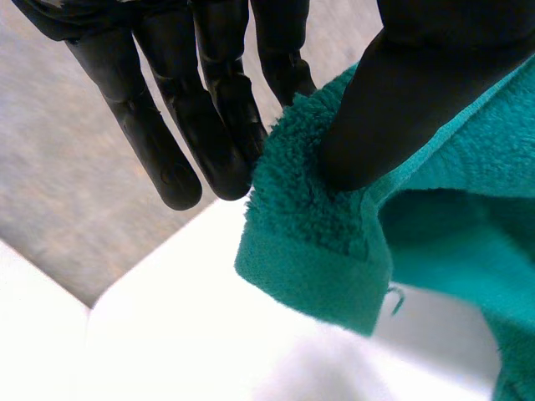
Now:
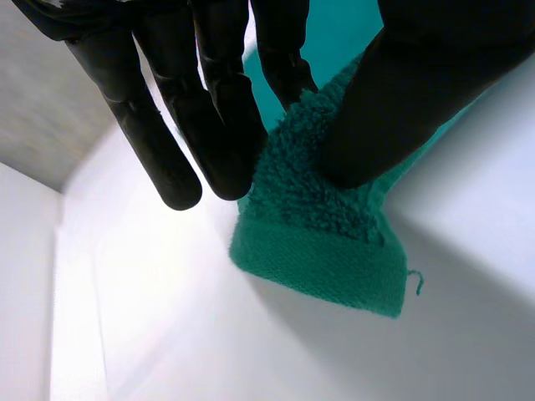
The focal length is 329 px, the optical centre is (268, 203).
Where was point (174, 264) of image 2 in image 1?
out of view
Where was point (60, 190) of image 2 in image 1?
[91, 305]
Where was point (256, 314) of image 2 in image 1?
out of view
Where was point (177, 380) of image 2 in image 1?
out of view
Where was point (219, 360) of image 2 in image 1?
out of view
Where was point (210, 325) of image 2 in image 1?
out of view
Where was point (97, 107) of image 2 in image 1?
[147, 231]
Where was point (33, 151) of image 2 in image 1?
[77, 266]
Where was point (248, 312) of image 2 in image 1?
out of view
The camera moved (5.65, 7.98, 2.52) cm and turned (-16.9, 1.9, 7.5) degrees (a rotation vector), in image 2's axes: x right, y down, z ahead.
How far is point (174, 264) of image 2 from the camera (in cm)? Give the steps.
In image 1: out of view, so can't triangulate
Depth ~ 28.7 cm
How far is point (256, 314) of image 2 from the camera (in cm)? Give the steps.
In image 1: out of view, so can't triangulate
Depth ~ 21.8 cm
